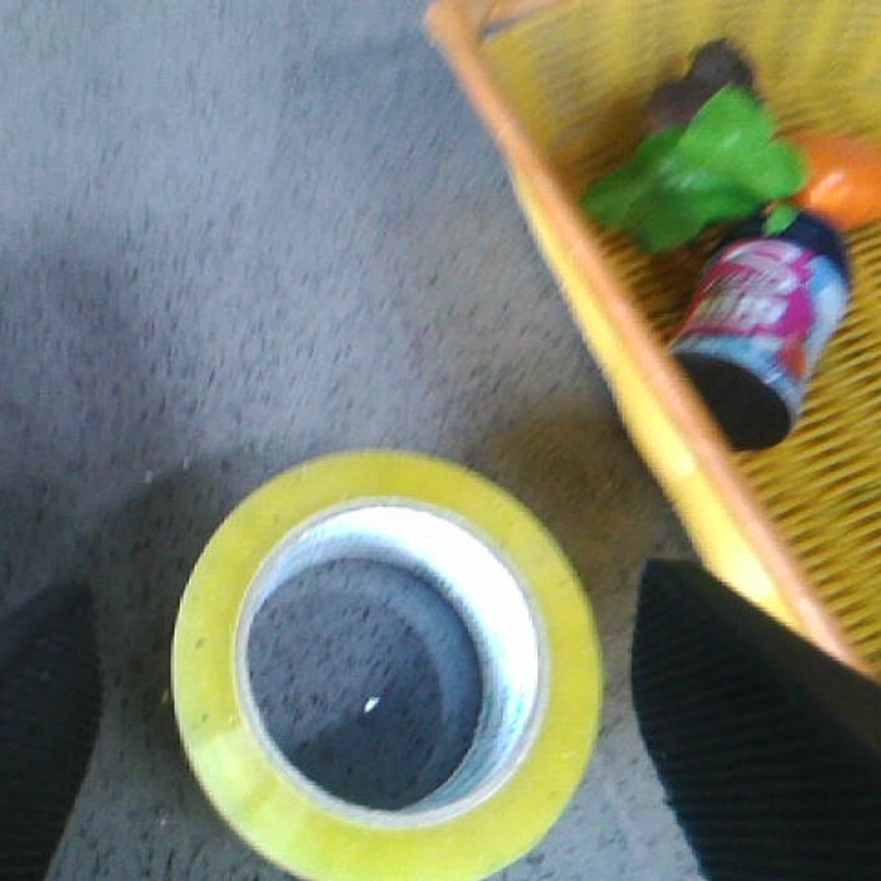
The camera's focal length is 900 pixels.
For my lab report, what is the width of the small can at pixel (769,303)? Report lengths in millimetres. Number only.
45
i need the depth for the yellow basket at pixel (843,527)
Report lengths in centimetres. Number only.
31.2
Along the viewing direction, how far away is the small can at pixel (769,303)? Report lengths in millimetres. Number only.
304
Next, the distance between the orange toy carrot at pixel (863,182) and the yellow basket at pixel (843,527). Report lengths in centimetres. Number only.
12.8
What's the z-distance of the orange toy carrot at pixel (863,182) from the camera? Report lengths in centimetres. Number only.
33.6
